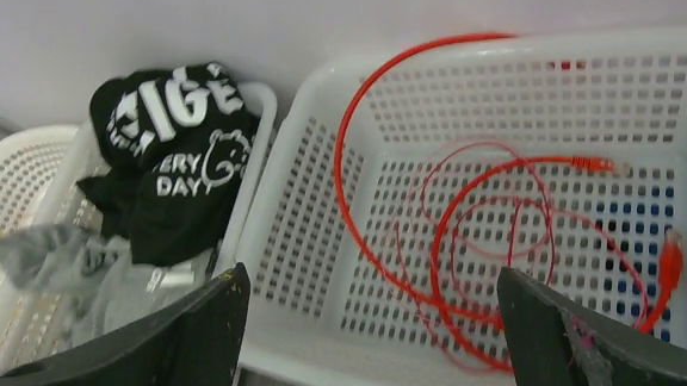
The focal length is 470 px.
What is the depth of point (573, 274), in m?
0.35
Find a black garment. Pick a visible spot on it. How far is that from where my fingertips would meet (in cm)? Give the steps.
Where the fingertips would meet: at (373, 280), depth ~ 14.9 cm
Black garment: at (175, 130), depth ~ 37.8 cm
Forward = object depth - fingertip depth = 37.8 - 14.9 = 22.9 cm
Right of the fingertips ~ -16.4 cm
Down from the fingertips ~ -9.0 cm
Distance = sqrt(forward**2 + right**2 + down**2) = sqrt(22.9**2 + (-16.4)**2 + (-9.0)**2) = 29.6 cm
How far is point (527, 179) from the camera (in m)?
0.40
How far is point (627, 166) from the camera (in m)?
0.37
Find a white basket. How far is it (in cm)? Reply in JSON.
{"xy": [30, 316], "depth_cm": 44.7}
